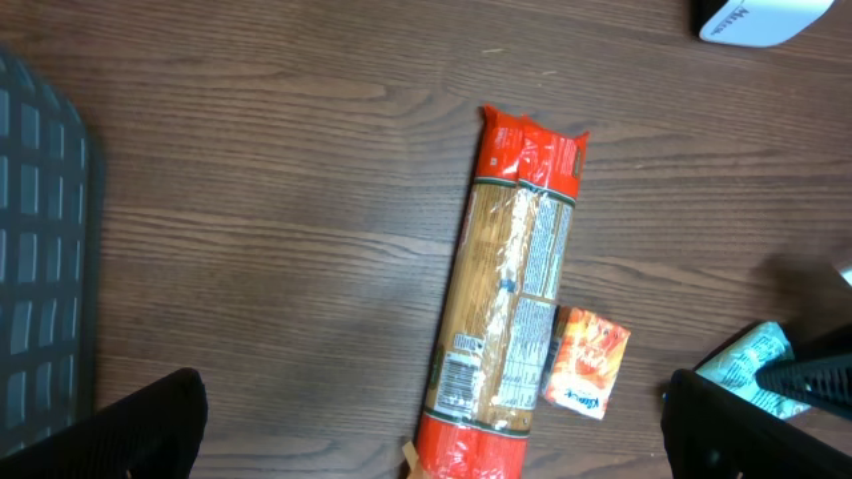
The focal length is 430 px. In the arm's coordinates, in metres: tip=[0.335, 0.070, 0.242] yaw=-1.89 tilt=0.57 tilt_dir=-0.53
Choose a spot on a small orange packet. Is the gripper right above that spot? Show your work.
Small orange packet: at (590, 339)
Where the gripper would land: (384, 314)
Offset right in the image ≈ 0.157 m
Offset up in the image ≈ -0.017 m
Image right, in the arm's axes = (cos(yaw), sin(yaw)) = (cos(-1.89), sin(-1.89)) = (-0.314, -0.949)
Image up, in the arm's axes = (-sin(yaw), cos(yaw)) = (0.949, -0.314)
Move = offset right * image right + offset up * image up = 0.157 * (-0.314, -0.949) + (-0.017) * (0.949, -0.314) = (-0.065, -0.144) m
New position = tip + move = (0.335, 0.070) + (-0.065, -0.144) = (0.270, -0.074) m
Length of the move = sqrt((-0.065)^2 + (-0.144)^2) = 0.158 m
Lined up (within 0.02 m)? 0.158 >= 0.02, so no
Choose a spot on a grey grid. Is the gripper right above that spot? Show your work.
Grey grid: at (43, 132)
Where the gripper would land: (384, 314)
Offset right in the image ≈ -0.199 m
Offset up in the image ≈ 0.108 m
Image right, in the arm's axes = (cos(yaw), sin(yaw)) = (cos(-1.89), sin(-1.89)) = (-0.314, -0.949)
Image up, in the arm's axes = (-sin(yaw), cos(yaw)) = (0.949, -0.314)
Move = offset right * image right + offset up * image up = -0.199 * (-0.314, -0.949) + 0.108 * (0.949, -0.314) = (0.165, 0.155) m
New position = tip + move = (0.335, 0.070) + (0.165, 0.155) = (0.500, 0.225) m
Length of the move = sqrt(0.165^2 + 0.155^2) = 0.226 m
Lined up (within 0.02 m)? 0.226 >= 0.02, so no
